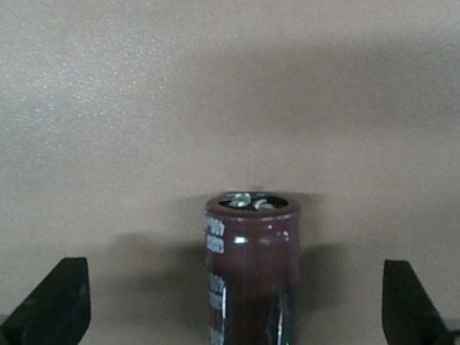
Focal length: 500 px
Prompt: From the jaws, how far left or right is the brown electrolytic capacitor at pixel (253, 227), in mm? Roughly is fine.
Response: right 6 mm

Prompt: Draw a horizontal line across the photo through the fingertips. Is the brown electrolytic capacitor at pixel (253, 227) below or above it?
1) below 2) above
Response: 2) above

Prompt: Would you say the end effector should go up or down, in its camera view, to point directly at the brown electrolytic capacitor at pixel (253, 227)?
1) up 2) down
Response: 1) up

